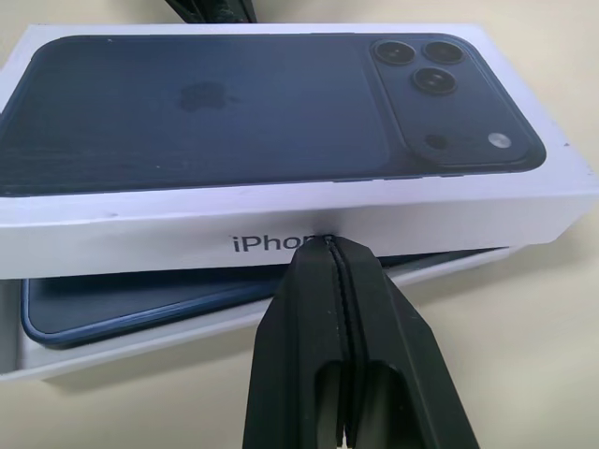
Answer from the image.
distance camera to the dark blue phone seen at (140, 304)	11.1 cm
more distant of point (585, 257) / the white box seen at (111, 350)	point (585, 257)
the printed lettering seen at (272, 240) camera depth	9.8 cm
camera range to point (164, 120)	10.3 cm
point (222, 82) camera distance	11.5 cm
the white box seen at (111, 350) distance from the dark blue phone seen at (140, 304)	1.6 cm
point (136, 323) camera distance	10.9 cm
